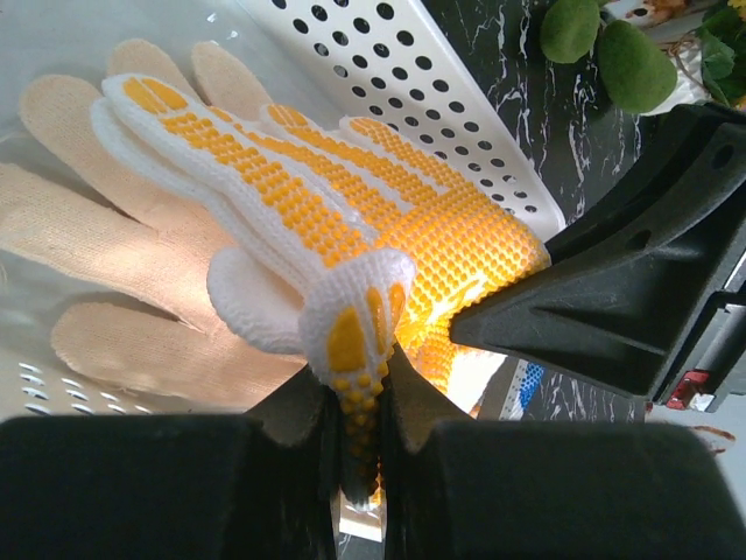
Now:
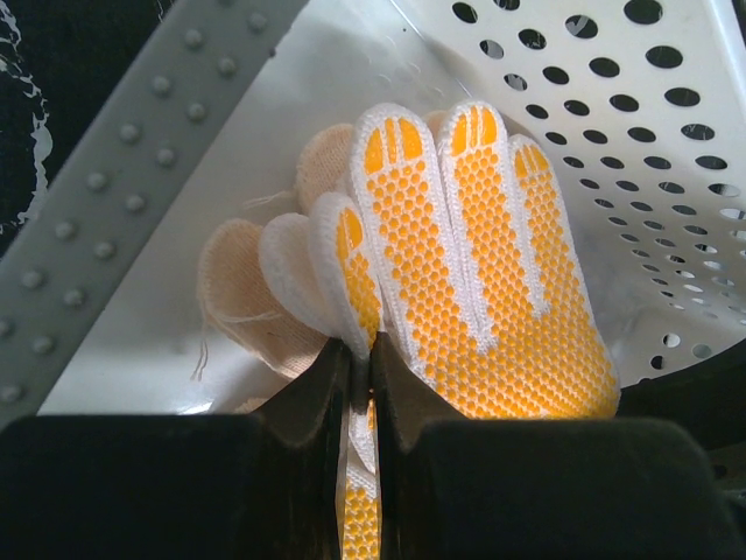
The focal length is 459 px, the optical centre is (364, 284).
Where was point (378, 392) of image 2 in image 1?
on the gripper
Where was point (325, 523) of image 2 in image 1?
on the gripper
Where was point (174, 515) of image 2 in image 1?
on the gripper
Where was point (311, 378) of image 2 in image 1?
on the gripper
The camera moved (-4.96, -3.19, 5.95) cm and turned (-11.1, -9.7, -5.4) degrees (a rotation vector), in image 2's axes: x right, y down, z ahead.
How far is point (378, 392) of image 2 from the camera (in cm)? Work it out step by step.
Same point in image 1: it moves with the camera, so can't triangulate
Depth ≈ 9.5 cm
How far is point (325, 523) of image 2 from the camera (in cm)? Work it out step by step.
Same point in image 1: it moves with the camera, so can't triangulate
Depth ≈ 6.5 cm
